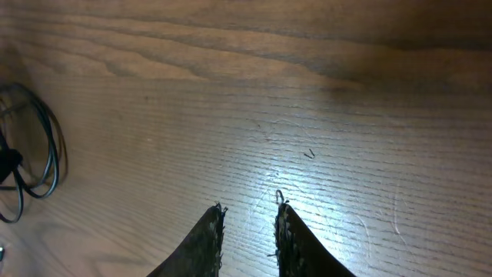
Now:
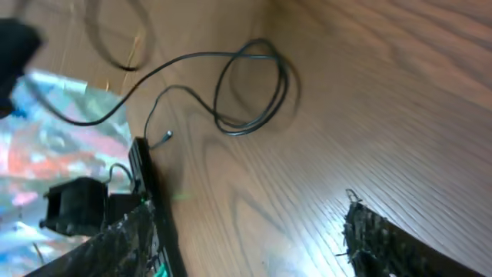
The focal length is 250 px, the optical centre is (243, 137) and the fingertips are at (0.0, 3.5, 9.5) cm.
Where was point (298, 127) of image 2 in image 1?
[91, 166]
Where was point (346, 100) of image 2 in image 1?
[106, 122]
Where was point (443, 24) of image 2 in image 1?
[122, 30]
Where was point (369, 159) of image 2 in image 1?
[149, 159]
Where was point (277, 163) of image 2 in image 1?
[102, 209]
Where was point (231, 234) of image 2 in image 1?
out of view
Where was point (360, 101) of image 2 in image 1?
[115, 117]
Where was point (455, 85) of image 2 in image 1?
[154, 72]
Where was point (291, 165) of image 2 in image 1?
[112, 203]
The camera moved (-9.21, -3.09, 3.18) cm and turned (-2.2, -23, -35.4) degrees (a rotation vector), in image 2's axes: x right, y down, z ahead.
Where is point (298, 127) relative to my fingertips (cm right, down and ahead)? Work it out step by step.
Match in image 1: (91, 166)
Lens distortion: small
Corrected for the turn = (91, 166) rotated by (2.2, 23, 35.4) degrees = (213, 101)
Parallax in x = 213 − 298 = -85 px
Pixels from centre = 213 − 243 = -30 px
Depth = (focal length × move right − pixels from centre × move ahead) ÷ parallax = (250 × (-9.21) − (-30) × 3.18) ÷ (-85) = (-2302.5 − (-95.4)) ÷ (-85) = -2207.1 ÷ (-85) = 26.0 cm
Right of the camera = (x − centre x) × depth ÷ focal length = (298 − 243) × 26.0 ÷ 250 = 5.7 cm
Down from the camera = (y − centre y) × depth ÷ focal length = (127 − 137) × 26.0 ÷ 250 = -1.0 cm
Offset = (right, down, depth) − fingertips = (5.7, -1.0, 26.0) − (0.0, 3.5, 9.5) = (5.7, -4.5, 16.5) cm
Would closing now pinch that exact spot? no
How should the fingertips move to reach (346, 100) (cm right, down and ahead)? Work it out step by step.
Match in image 1: (106, 122)
Lens distortion: small
Corrected for the turn = (106, 122) rotated by (2.2, 23, 35.4) degrees = (244, 74)
Parallax in x = 244 − 346 = -102 px
Pixels from centre = 244 − 243 = 1 px
Depth = (focal length × move right − pixels from centre × move ahead) ÷ parallax = (250 × (-9.21) − 1 × 3.18) ÷ (-102) = (-2302.5 − 3.18) ÷ (-102) = -2305.68 ÷ (-102) = 22.6 cm
Right of the camera = (x − centre x) × depth ÷ focal length = (346 − 243) × 22.6 ÷ 250 = 9.3 cm
Down from the camera = (y − centre y) × depth ÷ focal length = (100 − 137) × 22.6 ÷ 250 = -3.3 cm
Offset = (right, down, depth) − fingertips = (9.3, -3.3, 22.6) − (0.0, 3.5, 9.5) = (9.3, -6.8, 13.1) cm
Would closing now pinch that exact spot? no
